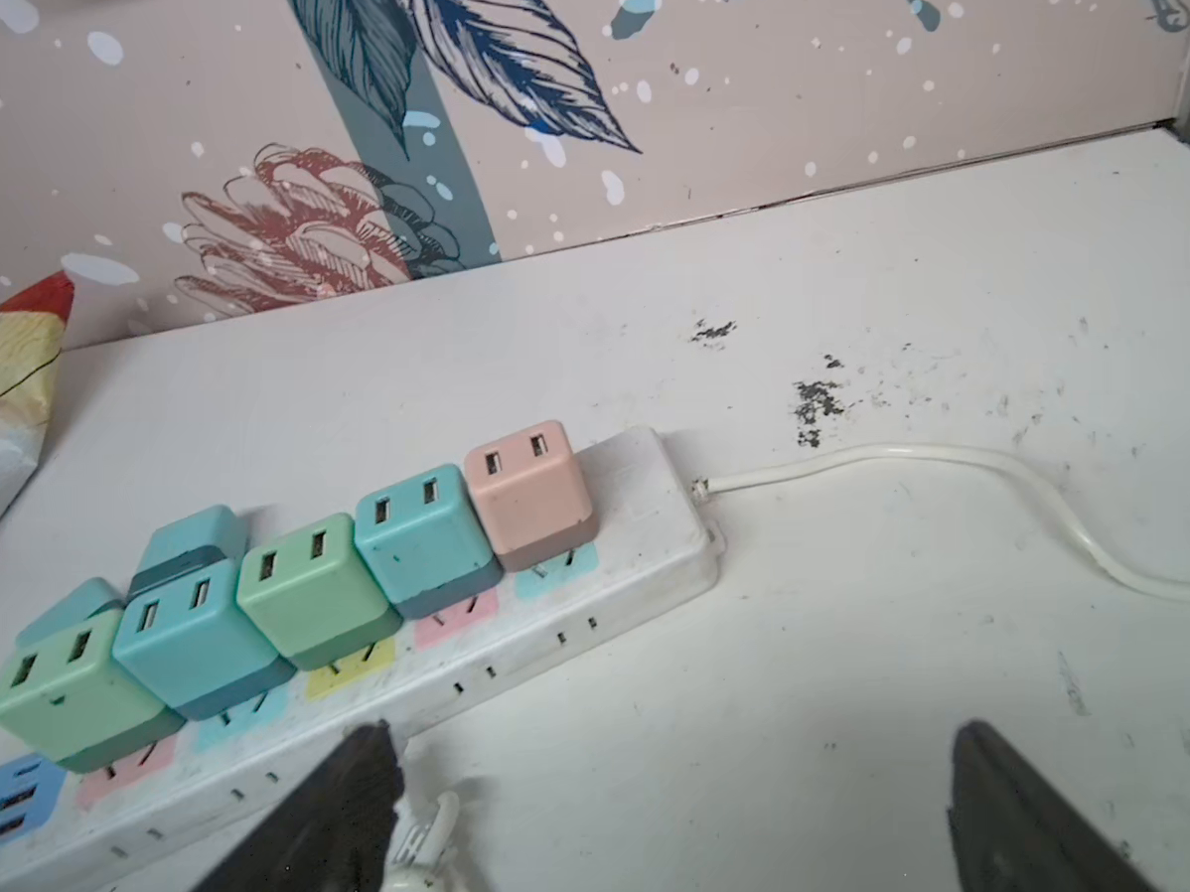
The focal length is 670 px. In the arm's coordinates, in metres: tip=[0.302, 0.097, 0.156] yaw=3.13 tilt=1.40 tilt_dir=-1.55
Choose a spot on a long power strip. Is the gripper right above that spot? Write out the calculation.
Long power strip: pixel (56, 831)
Where the gripper would land: below the picture
Error right in the picture ≈ -0.245 m
Error up in the picture ≈ 0.054 m
Picture right, in the arm's axes = (cos(yaw), sin(yaw)) = (cos(3.13), sin(3.13)) = (-1.000, 0.012)
Picture up, in the arm's axes = (-sin(yaw), cos(yaw)) = (-0.012, -1.000)
Move = error right × picture right + error up × picture up = -0.245 × (-1.000, 0.012) + 0.054 × (-0.012, -1.000) = (0.244, -0.057) m
Goal = tip + move = (0.302, 0.097) + (0.244, -0.057) = (0.546, 0.040) m
Length of the move = √(0.244² + (-0.057)²) = 0.251 m
Lined up (within 0.02 m)? 0.251 ≥ 0.02, so no
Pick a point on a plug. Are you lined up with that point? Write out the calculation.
Plug: pixel (526, 475)
Where the gripper would land: below the picture
Error right in the picture ≈ -0.068 m
Error up in the picture ≈ 0.133 m
Picture right, in the arm's axes = (cos(yaw), sin(yaw)) = (cos(3.13), sin(3.13)) = (-1.000, 0.012)
Picture up, in the arm's axes = (-sin(yaw), cos(yaw)) = (-0.012, -1.000)
Move = error right × picture right + error up × picture up = -0.068 × (-1.000, 0.012) + 0.133 × (-0.012, -1.000) = (0.066, -0.134) m
Goal = tip + move = (0.302, 0.097) + (0.066, -0.134) = (0.368, -0.037) m
Length of the move = √(0.066² + (-0.134)²) = 0.149 m
Lined up (within 0.02 m)? 0.149 ≥ 0.02, so no
